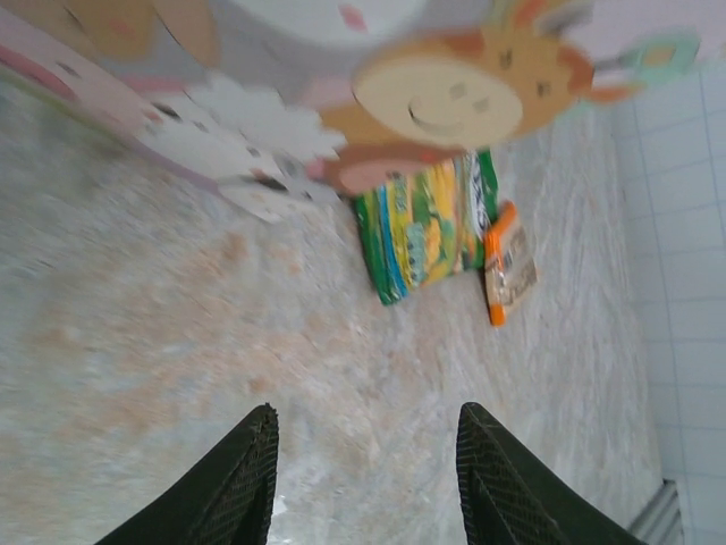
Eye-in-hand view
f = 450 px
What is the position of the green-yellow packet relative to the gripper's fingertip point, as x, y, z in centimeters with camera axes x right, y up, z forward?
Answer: [3.6, 6.0, 16.1]
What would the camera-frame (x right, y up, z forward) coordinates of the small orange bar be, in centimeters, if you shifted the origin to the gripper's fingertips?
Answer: [11.3, 3.9, 25.0]
